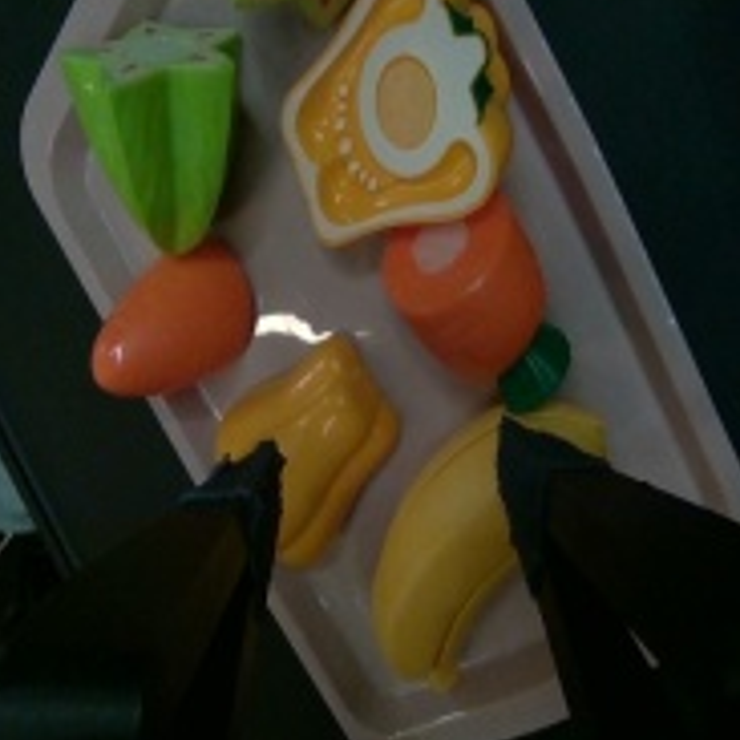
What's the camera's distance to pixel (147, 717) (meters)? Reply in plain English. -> The camera sees pixel (147, 717) at a depth of 0.072m.
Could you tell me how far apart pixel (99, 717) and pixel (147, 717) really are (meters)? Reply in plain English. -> Straight-line distance, pixel (99, 717) to pixel (147, 717): 0.005m.
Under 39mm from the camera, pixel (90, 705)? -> No
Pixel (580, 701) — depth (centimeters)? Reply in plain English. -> From the viewpoint of this photo, pixel (580, 701) is 11.0cm away.
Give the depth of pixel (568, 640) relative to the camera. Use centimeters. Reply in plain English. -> Relative to the camera, pixel (568, 640) sits at a depth of 11.4cm.
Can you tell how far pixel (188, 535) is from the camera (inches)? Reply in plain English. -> From the viewpoint of this photo, pixel (188, 535) is 3.9in away.
